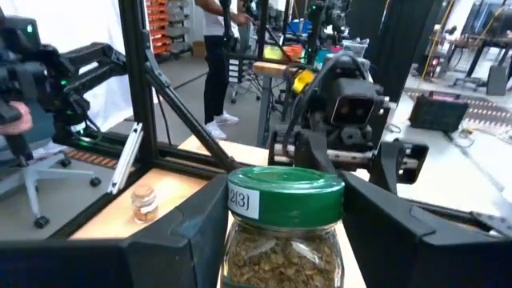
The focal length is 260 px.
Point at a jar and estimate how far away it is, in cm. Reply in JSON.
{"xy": [285, 199], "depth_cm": 8.1}
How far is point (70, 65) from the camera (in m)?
0.593
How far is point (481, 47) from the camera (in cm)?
402.4
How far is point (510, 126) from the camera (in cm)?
335.2
